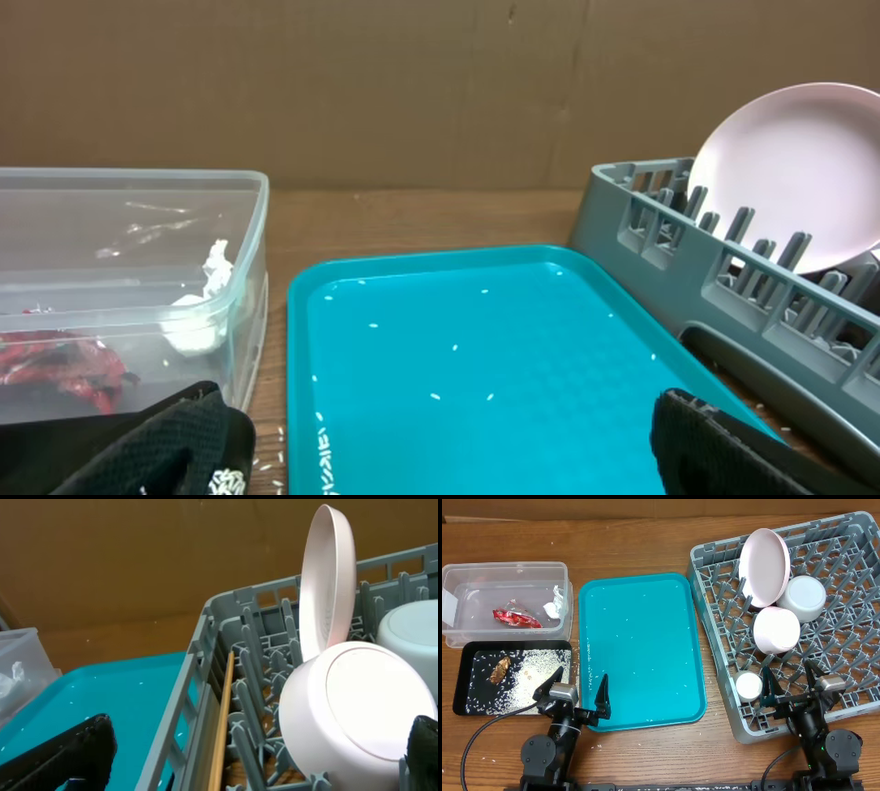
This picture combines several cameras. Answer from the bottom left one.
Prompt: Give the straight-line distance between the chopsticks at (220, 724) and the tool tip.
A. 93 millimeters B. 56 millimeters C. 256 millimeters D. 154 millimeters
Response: C. 256 millimeters

